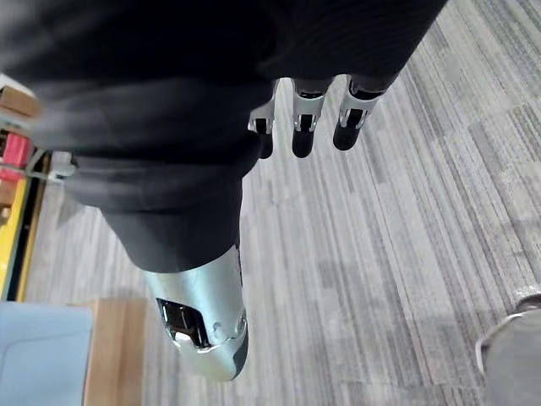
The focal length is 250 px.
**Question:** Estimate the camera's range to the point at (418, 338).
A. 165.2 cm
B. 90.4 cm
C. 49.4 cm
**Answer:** C

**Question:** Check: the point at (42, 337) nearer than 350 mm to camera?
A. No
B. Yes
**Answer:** A

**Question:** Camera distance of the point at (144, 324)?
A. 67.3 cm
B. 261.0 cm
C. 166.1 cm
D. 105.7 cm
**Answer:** D

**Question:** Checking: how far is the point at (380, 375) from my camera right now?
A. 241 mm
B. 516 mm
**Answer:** B

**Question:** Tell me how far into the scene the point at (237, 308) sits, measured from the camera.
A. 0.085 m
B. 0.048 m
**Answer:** A

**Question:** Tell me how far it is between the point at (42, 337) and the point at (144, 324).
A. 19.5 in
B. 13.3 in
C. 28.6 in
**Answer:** B

